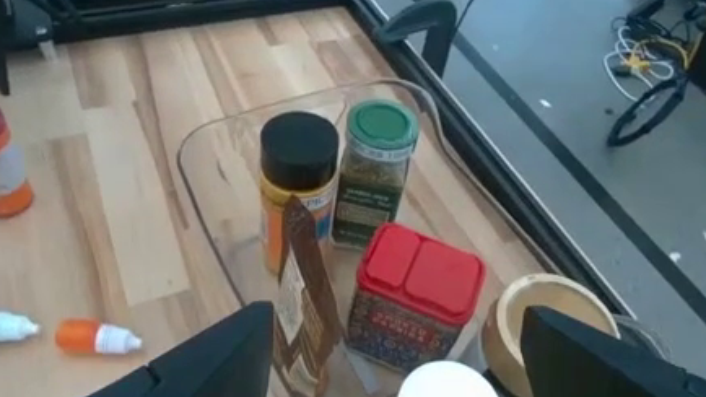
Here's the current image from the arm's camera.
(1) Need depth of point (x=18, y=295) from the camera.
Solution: About 34.0 cm
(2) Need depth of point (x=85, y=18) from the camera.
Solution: About 51.4 cm
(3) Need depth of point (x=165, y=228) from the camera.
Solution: About 38.8 cm
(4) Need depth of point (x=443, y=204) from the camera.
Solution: About 43.4 cm
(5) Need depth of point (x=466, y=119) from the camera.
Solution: About 47.8 cm
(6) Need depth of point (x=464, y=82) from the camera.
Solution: About 200.8 cm
